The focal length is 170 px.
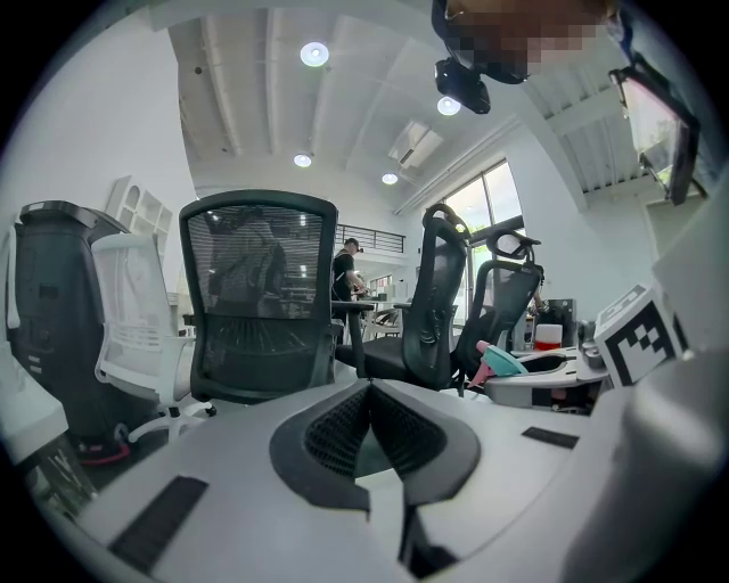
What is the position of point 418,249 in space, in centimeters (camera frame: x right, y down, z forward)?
(171.0, -141.5, 531.9)

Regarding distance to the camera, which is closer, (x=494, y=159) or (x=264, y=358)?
(x=264, y=358)

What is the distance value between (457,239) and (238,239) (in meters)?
0.767

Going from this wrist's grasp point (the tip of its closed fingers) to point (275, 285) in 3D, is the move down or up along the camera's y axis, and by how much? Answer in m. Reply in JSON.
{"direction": "up", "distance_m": 0.077}

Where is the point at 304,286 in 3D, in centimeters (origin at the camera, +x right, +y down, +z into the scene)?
(-16.4, -2.0, 45.1)

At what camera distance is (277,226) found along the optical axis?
379 mm

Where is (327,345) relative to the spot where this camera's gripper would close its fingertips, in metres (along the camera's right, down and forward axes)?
(-0.123, 0.105, 0.396)

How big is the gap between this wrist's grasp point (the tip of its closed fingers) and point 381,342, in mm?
903

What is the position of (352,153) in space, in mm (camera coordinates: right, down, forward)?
(-372, -4087, 4175)

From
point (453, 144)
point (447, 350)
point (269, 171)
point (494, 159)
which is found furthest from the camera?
point (269, 171)

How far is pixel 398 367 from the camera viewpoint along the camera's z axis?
1.964 ft

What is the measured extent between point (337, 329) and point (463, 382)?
88.8 cm

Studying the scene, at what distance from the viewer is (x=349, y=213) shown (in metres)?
5.161

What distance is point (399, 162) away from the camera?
3777 mm

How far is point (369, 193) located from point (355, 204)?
24.93 inches

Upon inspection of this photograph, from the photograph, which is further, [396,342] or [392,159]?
[392,159]

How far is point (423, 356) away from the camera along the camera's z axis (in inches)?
23.85

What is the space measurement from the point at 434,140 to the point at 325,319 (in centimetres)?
499.9

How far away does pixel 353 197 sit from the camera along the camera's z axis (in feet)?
16.802

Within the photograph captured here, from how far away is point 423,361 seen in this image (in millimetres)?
591

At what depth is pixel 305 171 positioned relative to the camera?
180.08 inches

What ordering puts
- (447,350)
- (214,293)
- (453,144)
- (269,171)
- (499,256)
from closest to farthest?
(214,293)
(447,350)
(499,256)
(453,144)
(269,171)

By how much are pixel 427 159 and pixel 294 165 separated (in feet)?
13.234

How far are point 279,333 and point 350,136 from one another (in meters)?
5.464

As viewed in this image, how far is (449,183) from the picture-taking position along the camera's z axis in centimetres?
386.1

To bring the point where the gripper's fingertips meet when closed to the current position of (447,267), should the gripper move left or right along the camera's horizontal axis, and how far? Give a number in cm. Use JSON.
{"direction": "right", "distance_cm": 32.9}
